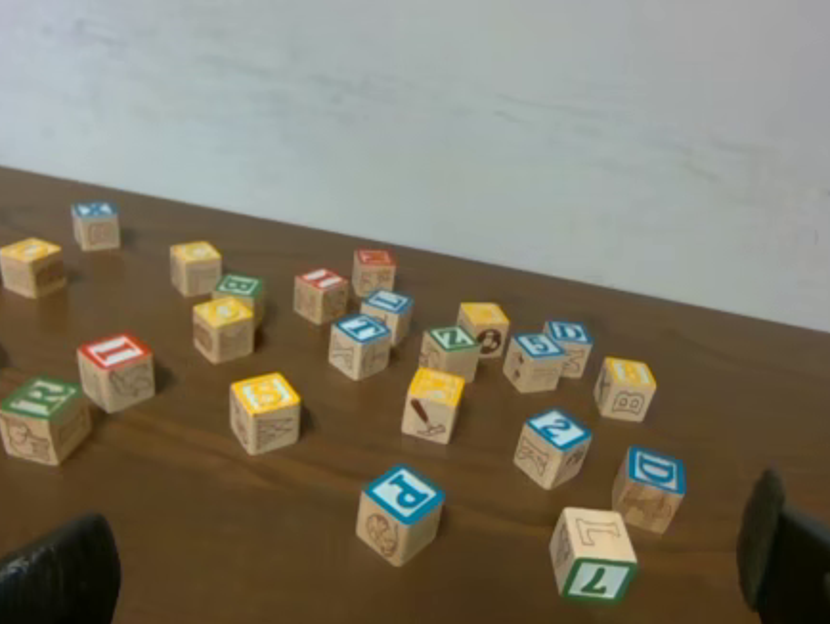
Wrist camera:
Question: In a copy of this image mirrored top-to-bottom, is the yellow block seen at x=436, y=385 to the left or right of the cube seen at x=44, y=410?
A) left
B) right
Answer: B)

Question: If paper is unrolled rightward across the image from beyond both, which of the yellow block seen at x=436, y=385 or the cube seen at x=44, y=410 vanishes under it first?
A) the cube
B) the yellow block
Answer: A)

